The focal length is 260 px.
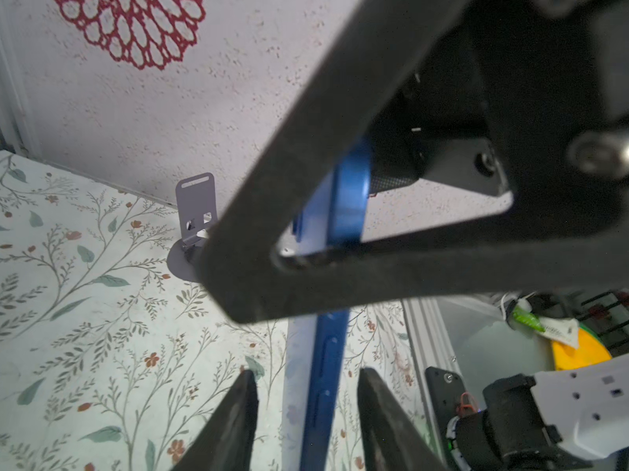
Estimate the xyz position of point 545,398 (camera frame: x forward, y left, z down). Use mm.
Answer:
(281, -242, 160)

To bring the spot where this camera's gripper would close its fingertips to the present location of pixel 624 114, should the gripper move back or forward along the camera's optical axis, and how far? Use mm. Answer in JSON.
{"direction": "back", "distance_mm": 58}

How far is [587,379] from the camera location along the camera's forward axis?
261 millimetres

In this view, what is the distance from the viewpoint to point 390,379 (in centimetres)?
40.8

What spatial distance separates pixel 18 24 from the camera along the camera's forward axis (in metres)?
0.343

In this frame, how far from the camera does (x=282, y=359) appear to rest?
36.3 cm

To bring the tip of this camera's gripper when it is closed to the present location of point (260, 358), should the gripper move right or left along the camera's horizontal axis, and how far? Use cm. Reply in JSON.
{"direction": "left", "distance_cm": 7.0}

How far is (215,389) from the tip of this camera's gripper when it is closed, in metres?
0.271

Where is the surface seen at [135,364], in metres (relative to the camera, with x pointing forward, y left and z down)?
(0.294, 0.200, 0.135)

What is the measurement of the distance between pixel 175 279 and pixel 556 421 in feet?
1.526

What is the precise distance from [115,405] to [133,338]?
6.5 cm

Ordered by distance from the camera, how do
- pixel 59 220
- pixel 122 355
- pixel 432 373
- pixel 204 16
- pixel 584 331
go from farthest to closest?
1. pixel 584 331
2. pixel 432 373
3. pixel 59 220
4. pixel 204 16
5. pixel 122 355

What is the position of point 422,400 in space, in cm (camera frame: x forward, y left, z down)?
(40.7, -16.4, 23.7)

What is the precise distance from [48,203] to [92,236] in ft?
0.268

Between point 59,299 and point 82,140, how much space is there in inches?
11.15

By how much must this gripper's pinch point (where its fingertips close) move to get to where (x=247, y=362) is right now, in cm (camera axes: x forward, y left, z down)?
(24.8, 8.6, 10.3)

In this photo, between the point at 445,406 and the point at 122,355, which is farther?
the point at 445,406

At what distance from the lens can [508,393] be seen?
310 millimetres

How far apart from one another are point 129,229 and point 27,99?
258mm

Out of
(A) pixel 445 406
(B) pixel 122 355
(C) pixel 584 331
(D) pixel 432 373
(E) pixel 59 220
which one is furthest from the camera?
(C) pixel 584 331

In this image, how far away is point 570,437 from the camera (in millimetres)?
255

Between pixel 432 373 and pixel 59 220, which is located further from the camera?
pixel 432 373

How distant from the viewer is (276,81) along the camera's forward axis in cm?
37.9

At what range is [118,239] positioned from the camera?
37.8 centimetres

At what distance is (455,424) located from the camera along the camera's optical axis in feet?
1.241

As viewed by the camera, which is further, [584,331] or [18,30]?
[584,331]

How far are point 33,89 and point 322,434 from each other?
1.968 feet
